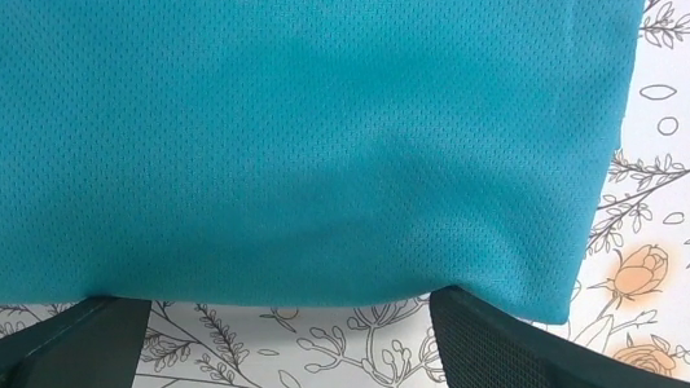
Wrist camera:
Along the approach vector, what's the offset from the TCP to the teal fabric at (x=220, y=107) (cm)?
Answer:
1.8 cm
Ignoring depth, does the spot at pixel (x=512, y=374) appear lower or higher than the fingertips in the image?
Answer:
lower
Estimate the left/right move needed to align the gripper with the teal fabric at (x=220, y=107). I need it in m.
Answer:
0.015 m to the left
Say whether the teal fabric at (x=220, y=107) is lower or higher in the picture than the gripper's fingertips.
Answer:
higher
